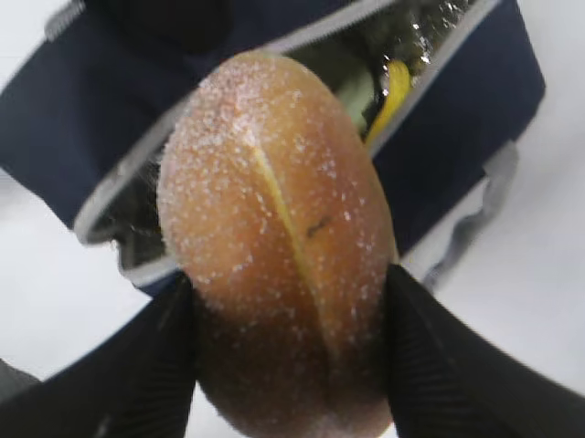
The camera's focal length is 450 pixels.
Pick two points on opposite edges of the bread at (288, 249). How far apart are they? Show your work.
Real size ≈ 5.1 cm
Edge pixels: (188, 275), (391, 224)
Size in the image = sqrt((391 - 188)^2 + (275 - 224)^2) = 209 px
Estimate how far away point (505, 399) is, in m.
0.064
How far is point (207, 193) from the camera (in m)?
0.099
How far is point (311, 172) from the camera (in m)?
0.097
